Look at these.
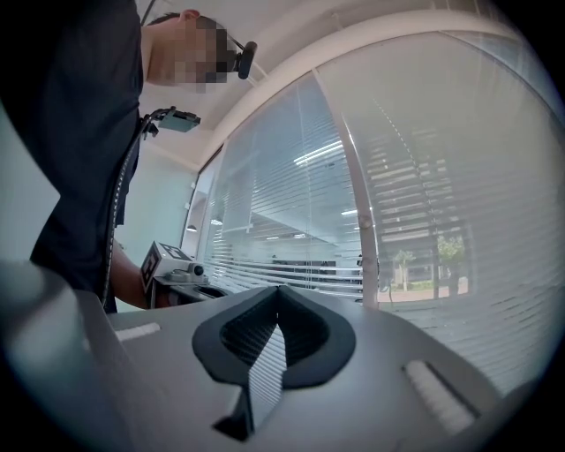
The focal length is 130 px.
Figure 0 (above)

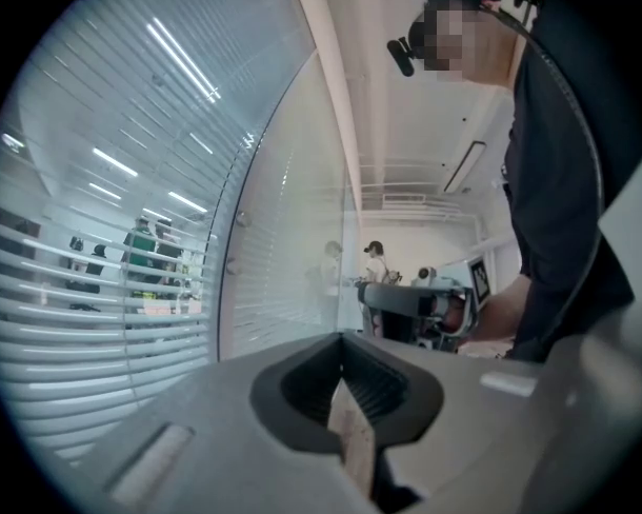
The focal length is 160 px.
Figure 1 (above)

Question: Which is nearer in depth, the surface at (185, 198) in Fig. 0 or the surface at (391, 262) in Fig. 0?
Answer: surface at (391, 262) in Fig. 0

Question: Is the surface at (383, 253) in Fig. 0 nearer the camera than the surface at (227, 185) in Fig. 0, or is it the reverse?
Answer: surface at (383, 253) in Fig. 0

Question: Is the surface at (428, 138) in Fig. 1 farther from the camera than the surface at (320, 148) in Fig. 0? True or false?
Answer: true

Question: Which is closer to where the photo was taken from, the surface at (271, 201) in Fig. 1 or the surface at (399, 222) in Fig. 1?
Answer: surface at (271, 201) in Fig. 1

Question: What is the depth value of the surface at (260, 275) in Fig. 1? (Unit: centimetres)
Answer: 37.2

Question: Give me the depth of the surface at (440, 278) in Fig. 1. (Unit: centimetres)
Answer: 18.3

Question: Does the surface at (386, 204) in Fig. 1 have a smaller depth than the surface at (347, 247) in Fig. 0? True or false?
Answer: false

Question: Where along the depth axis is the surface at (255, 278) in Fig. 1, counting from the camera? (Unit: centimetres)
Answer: 35.3

